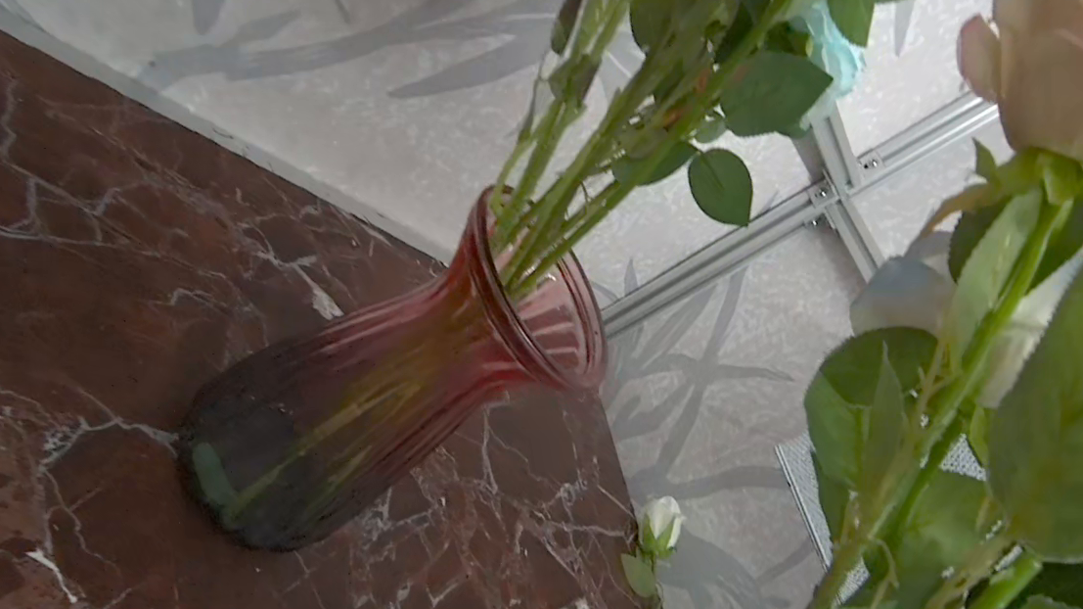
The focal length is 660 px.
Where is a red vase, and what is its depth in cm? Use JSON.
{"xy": [320, 419], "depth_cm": 31.9}
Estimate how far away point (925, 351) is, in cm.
20.6
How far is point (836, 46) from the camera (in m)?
0.311
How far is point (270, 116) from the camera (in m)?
0.513
